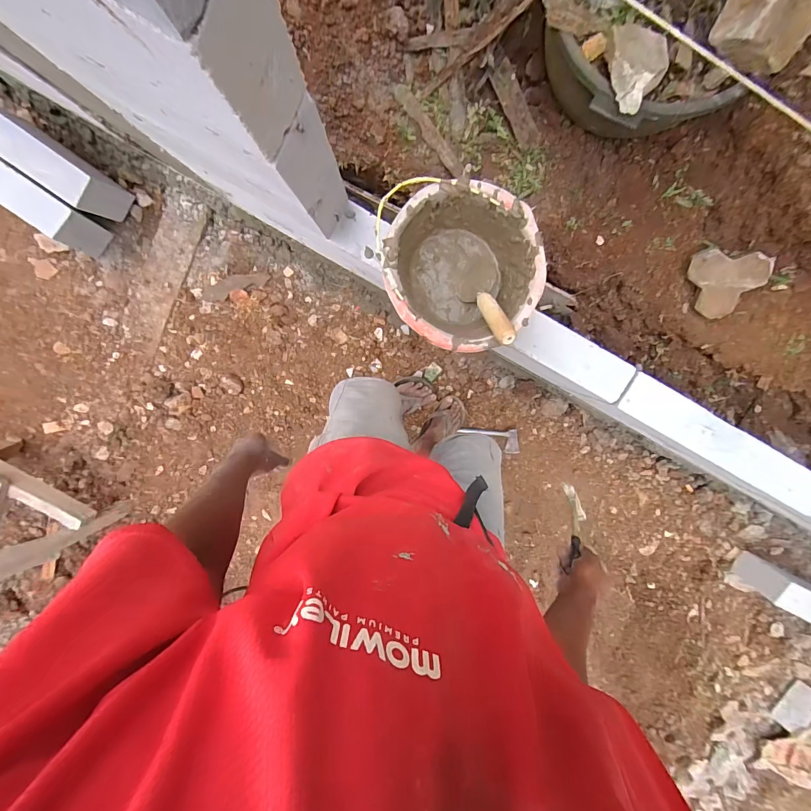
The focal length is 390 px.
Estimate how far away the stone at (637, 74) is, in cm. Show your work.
Edge pixels: (632, 22), (632, 115)
Real size ≈ 18.0 cm
Size in pixels = 115 - 22 = 93 px
Distance = focal length · real size / size in pixels = 390 · 18.0 / 93 = 75.5 cm
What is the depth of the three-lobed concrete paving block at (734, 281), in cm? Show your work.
Edge pixels: (686, 273), (773, 272)
Real size ≈ 24.1 cm
Size in pixels = √((773 - 686)² + (273 - 272)²) = 87 px
Distance = focal length · real size / size in pixels = 390 · 24.1 / 87 = 108.0 cm
